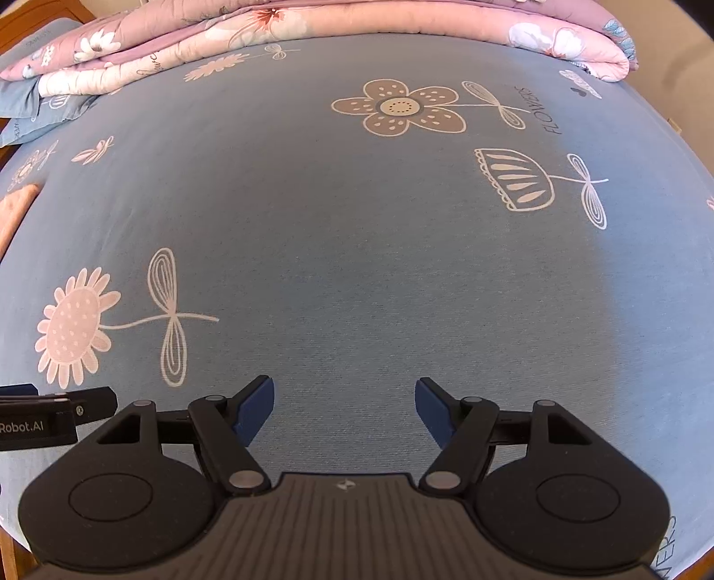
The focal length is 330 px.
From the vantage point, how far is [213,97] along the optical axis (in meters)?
0.414

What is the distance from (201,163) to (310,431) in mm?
305

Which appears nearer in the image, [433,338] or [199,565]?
[199,565]

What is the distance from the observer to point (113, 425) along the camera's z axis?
0.222 ft

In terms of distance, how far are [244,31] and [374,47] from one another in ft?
0.995

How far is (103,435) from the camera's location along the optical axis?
0.204 feet

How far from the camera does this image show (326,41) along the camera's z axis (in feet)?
1.688

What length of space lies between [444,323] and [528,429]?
0.440ft

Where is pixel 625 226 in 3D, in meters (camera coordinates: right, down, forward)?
(0.278, -0.080, 0.238)

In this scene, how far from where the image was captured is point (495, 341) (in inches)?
7.91

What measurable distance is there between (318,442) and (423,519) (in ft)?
0.458

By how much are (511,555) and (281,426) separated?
0.532 ft

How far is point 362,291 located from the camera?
22.0 cm

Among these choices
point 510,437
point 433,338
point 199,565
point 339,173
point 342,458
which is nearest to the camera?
point 199,565

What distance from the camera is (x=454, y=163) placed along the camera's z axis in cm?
28.2

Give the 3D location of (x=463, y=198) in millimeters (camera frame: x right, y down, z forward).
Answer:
(98, -91, 259)

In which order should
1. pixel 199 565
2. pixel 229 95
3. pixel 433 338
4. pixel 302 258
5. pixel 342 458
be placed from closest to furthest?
pixel 199 565 < pixel 342 458 < pixel 433 338 < pixel 302 258 < pixel 229 95

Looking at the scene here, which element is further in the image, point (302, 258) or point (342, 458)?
point (302, 258)

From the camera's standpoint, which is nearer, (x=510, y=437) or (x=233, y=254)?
(x=510, y=437)

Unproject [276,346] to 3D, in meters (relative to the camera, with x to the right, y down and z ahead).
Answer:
(-0.044, 0.025, 0.206)

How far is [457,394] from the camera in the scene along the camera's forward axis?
0.187 m

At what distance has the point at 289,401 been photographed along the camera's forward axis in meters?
0.189

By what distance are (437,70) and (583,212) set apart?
0.323 meters
